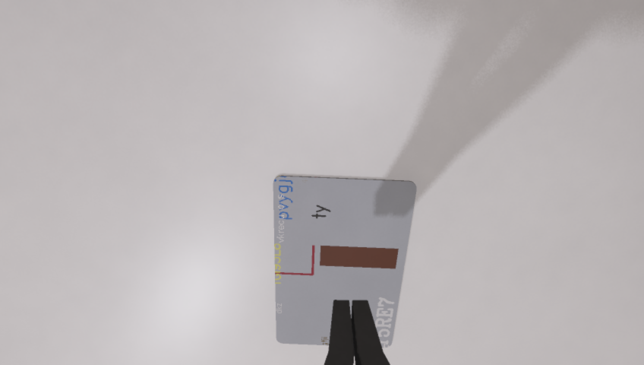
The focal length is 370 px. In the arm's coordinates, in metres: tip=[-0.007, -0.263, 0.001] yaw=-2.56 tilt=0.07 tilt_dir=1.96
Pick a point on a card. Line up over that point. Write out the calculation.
Card: pixel (338, 252)
Going straight down, the gripper lands at: (346, 261)
Offset right in the image ≈ -0.003 m
Offset up in the image ≈ 0.004 m
Image right, in the arm's axes = (cos(yaw), sin(yaw)) = (cos(-2.56), sin(-2.56)) = (-0.836, -0.549)
Image up, in the arm's axes = (-sin(yaw), cos(yaw)) = (0.549, -0.836)
Move = offset right · image right + offset up · image up = -0.003 · (-0.836, -0.549) + 0.004 · (0.549, -0.836) = (0.005, -0.002) m
Target = tip + move = (-0.007, -0.263) + (0.005, -0.002) = (-0.002, -0.265) m
Distance to move = √(0.005² + (-0.002)²) = 0.005 m
Lined up already (within 0.02 m)? 0.005 < 0.02, so yes
